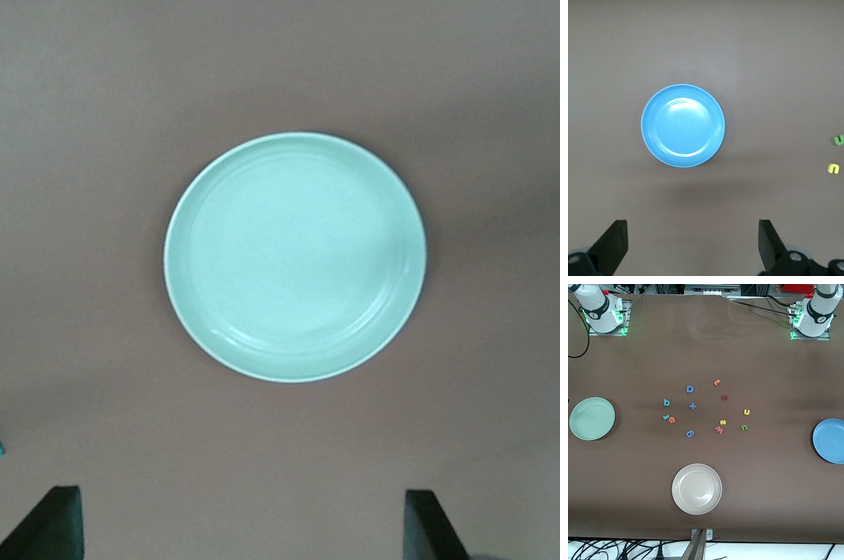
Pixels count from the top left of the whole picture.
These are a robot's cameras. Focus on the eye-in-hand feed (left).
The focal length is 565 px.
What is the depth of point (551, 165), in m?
0.43
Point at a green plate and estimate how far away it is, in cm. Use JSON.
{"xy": [295, 255], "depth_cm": 44.6}
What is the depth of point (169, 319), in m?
0.47
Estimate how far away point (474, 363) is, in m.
0.49
